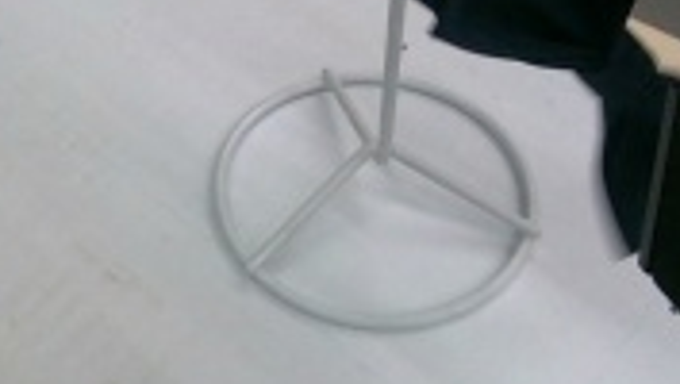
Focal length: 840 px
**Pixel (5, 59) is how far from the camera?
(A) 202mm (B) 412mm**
(B)

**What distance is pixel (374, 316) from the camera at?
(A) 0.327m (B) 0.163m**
(A)

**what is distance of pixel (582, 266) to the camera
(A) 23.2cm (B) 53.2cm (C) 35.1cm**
(C)

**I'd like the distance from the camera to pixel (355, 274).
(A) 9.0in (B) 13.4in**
(B)

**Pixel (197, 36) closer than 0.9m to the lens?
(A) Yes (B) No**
(A)

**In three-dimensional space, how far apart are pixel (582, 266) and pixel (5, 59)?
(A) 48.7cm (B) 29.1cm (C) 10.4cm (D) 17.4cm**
(B)

